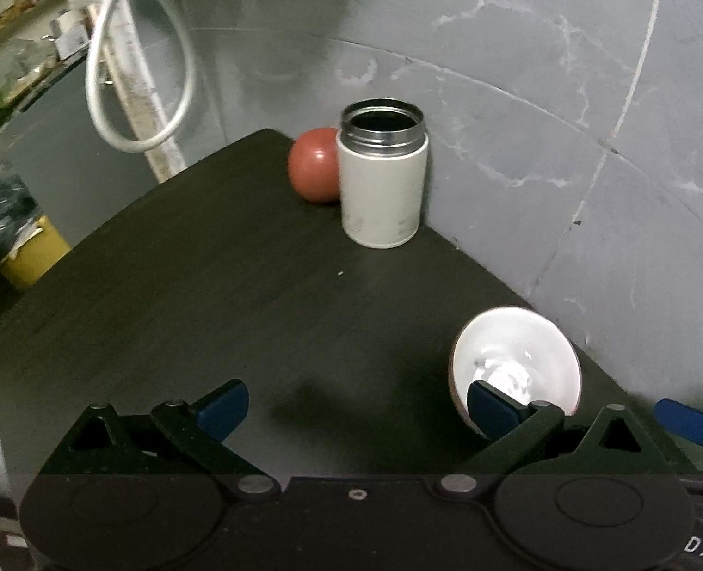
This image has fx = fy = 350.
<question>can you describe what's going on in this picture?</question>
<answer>a dark tabletop sits against a grey tiled wall, with a pale open container, a round red object and a white bowl on it. a black gripper with blue-tipped fingers reaches in from the bottom. there's some clutter and a looped white hose or cable off to the upper left.</answer>
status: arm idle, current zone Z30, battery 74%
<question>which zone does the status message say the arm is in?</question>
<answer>the arm is in zone Z30.</answer>
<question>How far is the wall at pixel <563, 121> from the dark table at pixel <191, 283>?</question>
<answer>29.7 centimeters</answer>
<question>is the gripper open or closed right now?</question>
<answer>it's open</answer>
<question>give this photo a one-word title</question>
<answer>tabletop</answer>
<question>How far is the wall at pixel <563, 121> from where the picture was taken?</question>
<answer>15.0 centimeters</answer>
